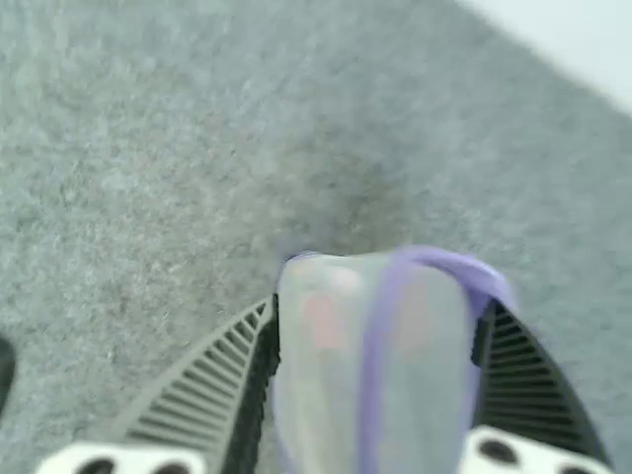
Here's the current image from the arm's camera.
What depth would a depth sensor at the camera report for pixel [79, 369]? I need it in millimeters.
272
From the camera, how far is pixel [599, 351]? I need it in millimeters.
420
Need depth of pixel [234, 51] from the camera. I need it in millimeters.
316
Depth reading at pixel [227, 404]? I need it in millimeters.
85
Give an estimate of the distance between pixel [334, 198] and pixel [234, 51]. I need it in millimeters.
126
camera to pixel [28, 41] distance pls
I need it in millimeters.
273
